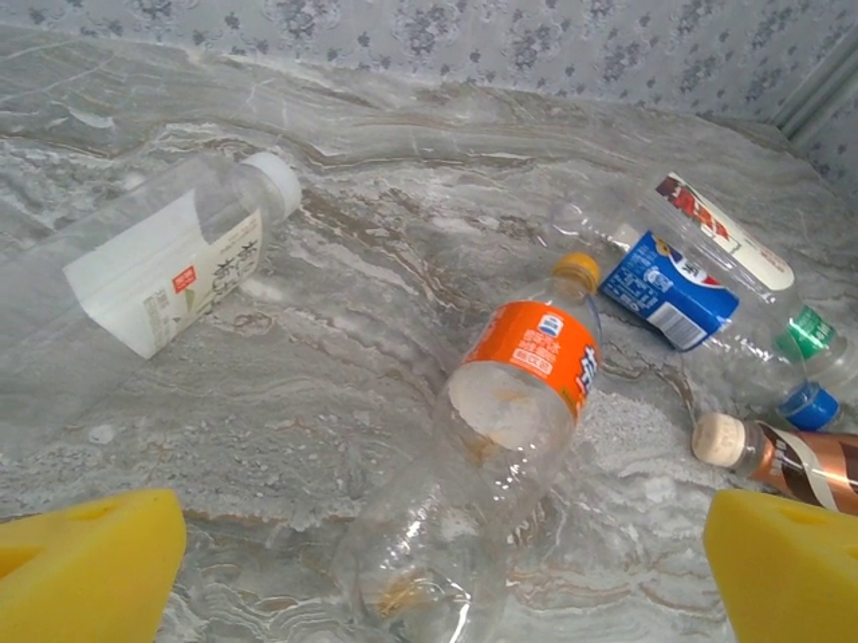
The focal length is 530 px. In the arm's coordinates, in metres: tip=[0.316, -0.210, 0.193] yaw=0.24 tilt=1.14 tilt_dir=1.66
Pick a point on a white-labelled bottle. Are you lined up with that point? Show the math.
White-labelled bottle: pixel (168, 269)
Where the gripper would land if it went straight down: below the picture
Error right in the picture ≈ -0.097 m
Error up in the picture ≈ 0.135 m
Picture right, in the arm's axes = (cos(yaw), sin(yaw)) = (cos(0.24), sin(0.24)) = (0.971, 0.238)
Picture up, in the arm's axes = (-sin(yaw), cos(yaw)) = (-0.238, 0.971)
Move = error right * picture right + error up * picture up = -0.097 * (0.971, 0.238) + 0.135 * (-0.238, 0.971) = (-0.126, 0.108) m
New position = tip + move = (0.316, -0.210) + (-0.126, 0.108) = (0.190, -0.102) m
Length of the move = sqrt((-0.126)^2 + 0.108^2) = 0.166 m
Lined up (within 0.02 m)? 0.166 >= 0.02, so no
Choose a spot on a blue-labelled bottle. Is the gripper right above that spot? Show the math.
Blue-labelled bottle: pixel (665, 288)
Where the gripper would land if it went straight down: below the picture
Error right in the picture ≈ 0.191 m
Error up in the picture ≈ 0.203 m
Picture right, in the arm's axes = (cos(yaw), sin(yaw)) = (cos(0.24), sin(0.24)) = (0.971, 0.238)
Picture up, in the arm's axes = (-sin(yaw), cos(yaw)) = (-0.238, 0.971)
Move = error right * picture right + error up * picture up = 0.191 * (0.971, 0.238) + 0.203 * (-0.238, 0.971) = (0.137, 0.243) m
New position = tip + move = (0.316, -0.210) + (0.137, 0.243) = (0.453, 0.033) m
Length of the move = sqrt(0.137^2 + 0.243^2) = 0.279 m
Lined up (within 0.02 m)? 0.279 >= 0.02, so no
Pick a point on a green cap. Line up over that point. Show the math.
Green cap: pixel (809, 331)
Where the gripper would land if it went straight down: below the picture
Error right in the picture ≈ 0.315 m
Error up in the picture ≈ 0.199 m
Picture right, in the arm's axes = (cos(yaw), sin(yaw)) = (cos(0.24), sin(0.24)) = (0.971, 0.238)
Picture up, in the arm's axes = (-sin(yaw), cos(yaw)) = (-0.238, 0.971)
Move = error right * picture right + error up * picture up = 0.315 * (0.971, 0.238) + 0.199 * (-0.238, 0.971) = (0.259, 0.268) m
New position = tip + move = (0.316, -0.210) + (0.259, 0.268) = (0.575, 0.058) m
Length of the move = sqrt(0.259^2 + 0.268^2) = 0.373 m
Lined up before moving (within 0.02 m)? 0.373 >= 0.02, so no
